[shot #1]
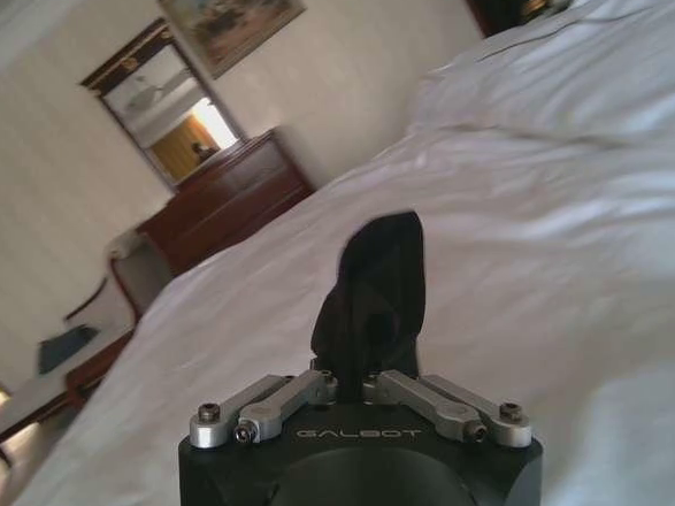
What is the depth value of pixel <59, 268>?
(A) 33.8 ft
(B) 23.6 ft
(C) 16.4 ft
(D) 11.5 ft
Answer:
(D)
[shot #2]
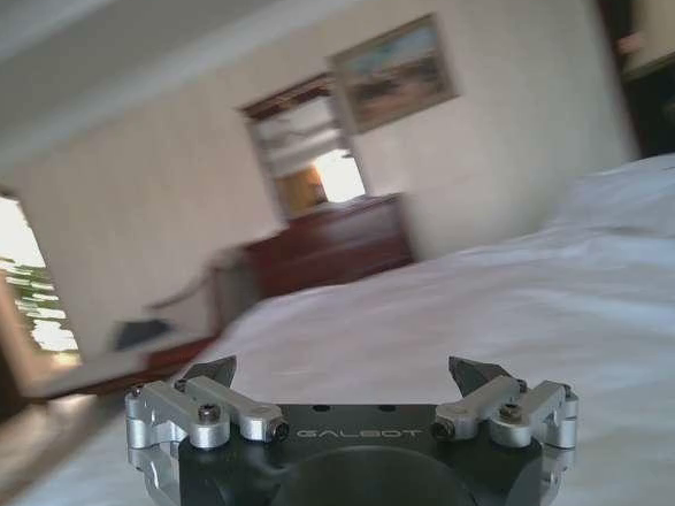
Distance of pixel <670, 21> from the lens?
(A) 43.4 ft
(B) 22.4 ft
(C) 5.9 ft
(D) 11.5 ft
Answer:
(C)
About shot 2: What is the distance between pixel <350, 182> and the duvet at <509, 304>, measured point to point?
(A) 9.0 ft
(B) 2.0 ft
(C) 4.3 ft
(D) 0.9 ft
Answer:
(A)
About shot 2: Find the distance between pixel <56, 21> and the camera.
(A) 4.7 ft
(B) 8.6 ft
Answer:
(B)
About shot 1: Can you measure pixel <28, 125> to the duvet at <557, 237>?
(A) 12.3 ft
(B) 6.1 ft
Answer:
(A)
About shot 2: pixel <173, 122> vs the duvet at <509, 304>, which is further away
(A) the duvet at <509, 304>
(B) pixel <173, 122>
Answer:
(B)
